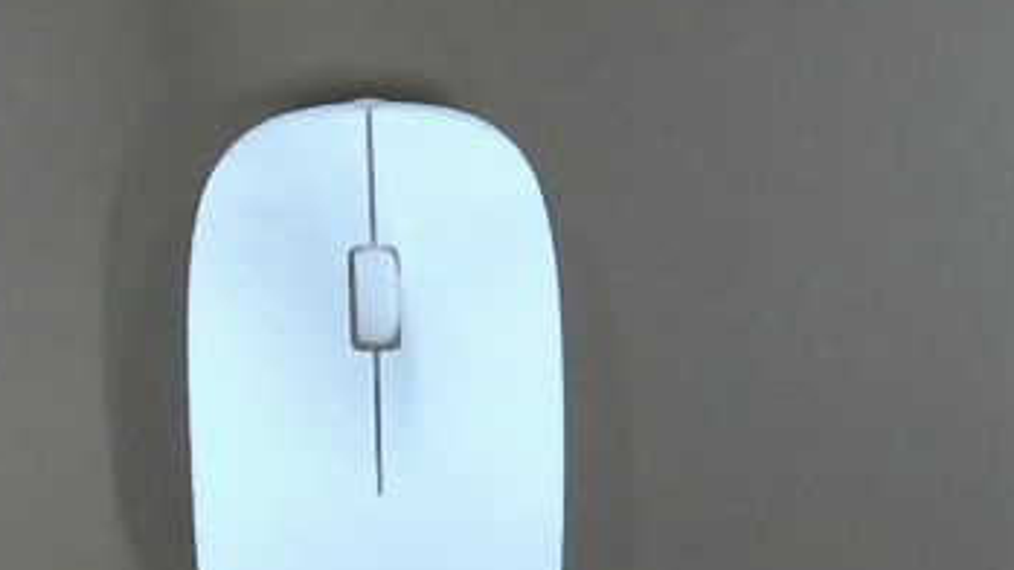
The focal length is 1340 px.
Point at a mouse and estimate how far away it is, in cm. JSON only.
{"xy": [373, 251], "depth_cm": 20.1}
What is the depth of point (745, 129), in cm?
21.8
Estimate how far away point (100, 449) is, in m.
0.230
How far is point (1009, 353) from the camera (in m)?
0.228
